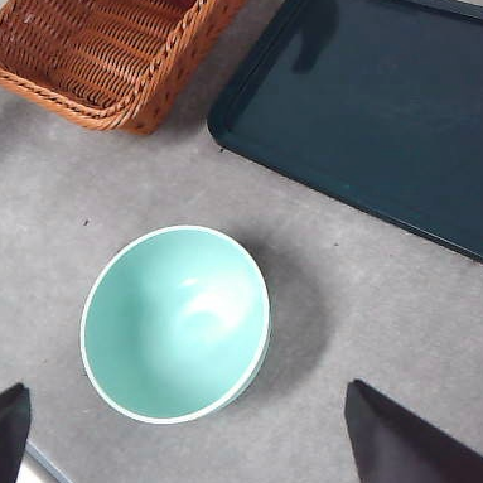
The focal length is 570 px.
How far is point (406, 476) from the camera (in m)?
0.094
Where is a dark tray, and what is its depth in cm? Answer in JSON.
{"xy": [425, 109], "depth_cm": 37.7}
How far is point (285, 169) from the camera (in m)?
0.396
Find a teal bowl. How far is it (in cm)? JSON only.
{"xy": [175, 313], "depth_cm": 38.7}
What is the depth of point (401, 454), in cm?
9.5
